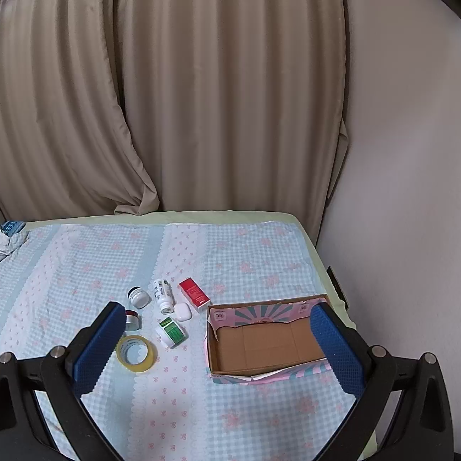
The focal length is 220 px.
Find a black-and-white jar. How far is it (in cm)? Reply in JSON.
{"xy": [138, 296], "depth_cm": 58.9}
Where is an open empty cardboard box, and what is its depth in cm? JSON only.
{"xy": [262, 342], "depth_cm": 51.0}
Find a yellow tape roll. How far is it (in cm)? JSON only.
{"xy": [137, 354], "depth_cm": 48.8}
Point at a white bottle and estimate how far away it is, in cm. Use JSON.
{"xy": [163, 295], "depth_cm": 59.5}
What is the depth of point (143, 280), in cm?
68.1
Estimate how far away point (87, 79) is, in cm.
58.8
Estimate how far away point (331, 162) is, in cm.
78.1
